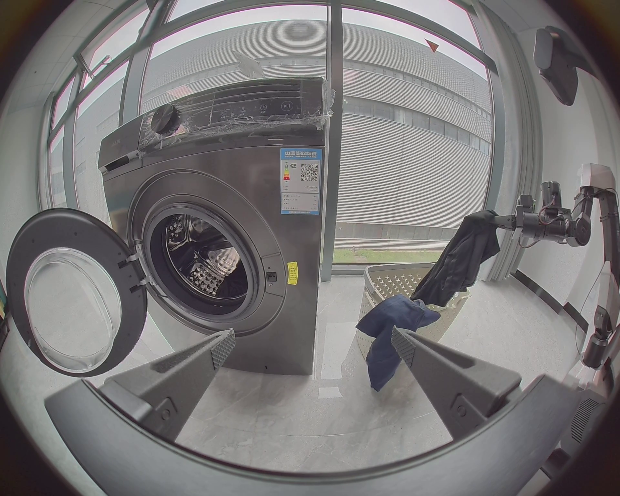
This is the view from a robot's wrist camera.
depth from camera for the washing machine at (259,194)
Tell me briefly. -> About 27.1 cm.
Determine whether the surface at (359,262) is positioned farther from the camera than the surface at (445,257). (yes/no) -> Yes
Give the depth of the surface at (268,153) relative to the camera. Answer in a sentence. -> It's about 24.2 cm away.
The surface at (348,209) and the surface at (336,178): which is further from the camera? Answer in a sentence. -> The farther one is the surface at (348,209).
Measure the straight-line distance from the washing machine at (259,194) to the surface at (336,178). Answer in a sentence. -> I get 68.3 cm.
Give the depth of the surface at (392,133) relative to the camera. Tell me briefly. -> Depth: 84.7 cm.
So how far away from us is the surface at (339,341) in this picture? Tell me briefly. -> Somewhere near 68.5 cm.
